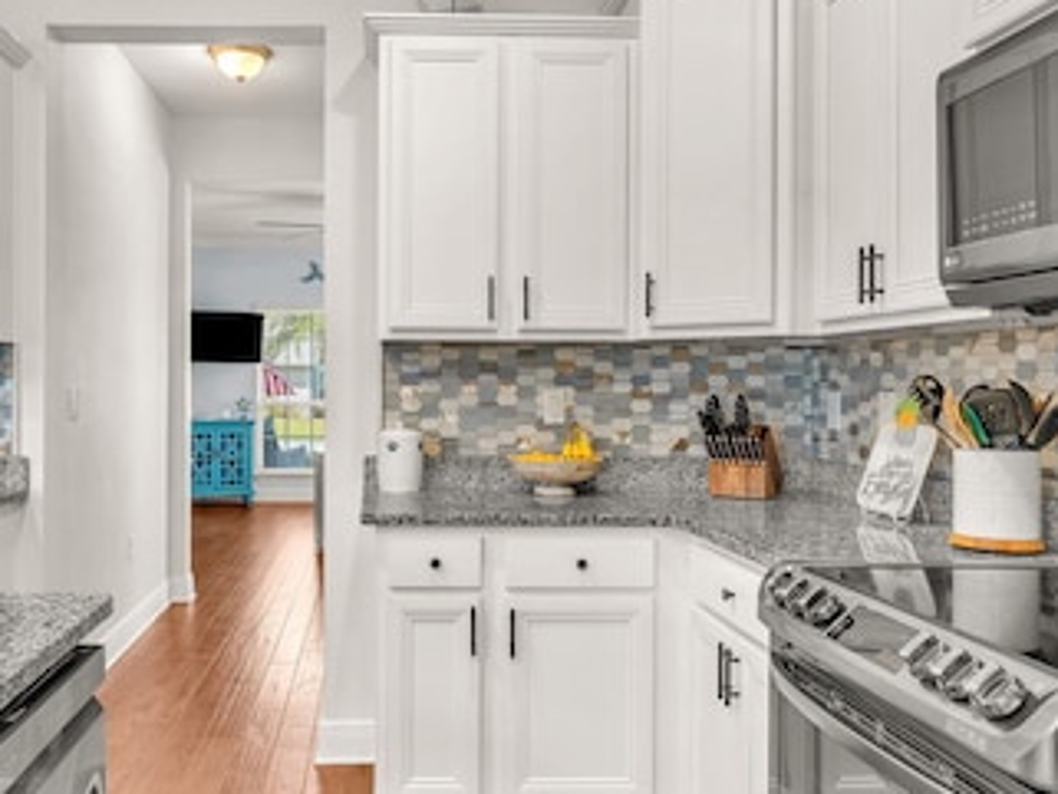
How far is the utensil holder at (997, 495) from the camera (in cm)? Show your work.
Opposite edges: (997, 449), (997, 554)
Real span ≈ 20.2 cm
Apparent span = 554 − 449 = 105 px
Focal length ≈ 1120 px
Distance = focal length × real span / apparent span = 1120 × 20.2 / 105 = 215.5 cm
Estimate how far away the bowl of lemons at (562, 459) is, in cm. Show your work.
Opposite edges: (518, 477), (596, 444)
Real span ≈ 24.5 cm
Apparent span = √((596 − 518)² + (477 − 444)²) = 85 px
Distance = focal length × real span / apparent span = 1120 × 24.5 / 85 = 322.8 cm
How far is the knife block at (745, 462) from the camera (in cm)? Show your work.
Opposite edges: (755, 424), (755, 501)
Real span ≈ 22.0 cm
Apparent span = 501 − 424 = 77 px
Distance = focal length × real span / apparent span = 1120 × 22.0 / 77 = 320.0 cm
